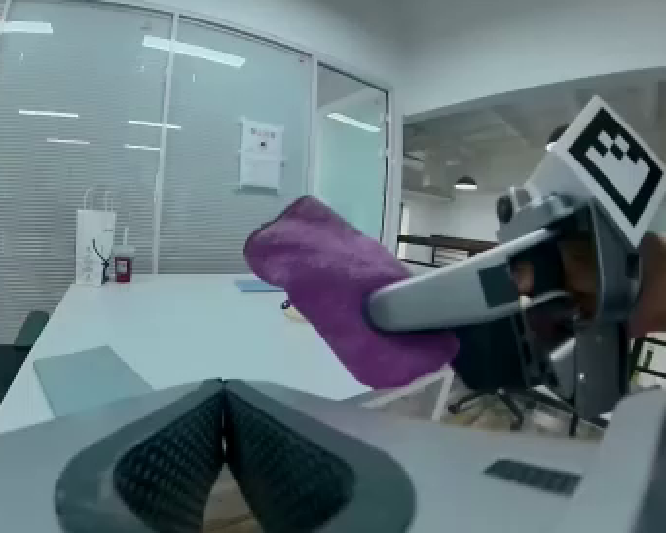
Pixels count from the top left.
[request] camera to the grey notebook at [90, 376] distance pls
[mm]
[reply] roughly 354 mm
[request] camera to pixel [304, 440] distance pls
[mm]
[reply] roughly 71 mm
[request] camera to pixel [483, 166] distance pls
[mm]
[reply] roughly 2969 mm
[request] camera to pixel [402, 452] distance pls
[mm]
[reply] roughly 66 mm
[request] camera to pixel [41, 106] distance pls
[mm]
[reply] roughly 925 mm
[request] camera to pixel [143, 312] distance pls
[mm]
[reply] roughly 694 mm
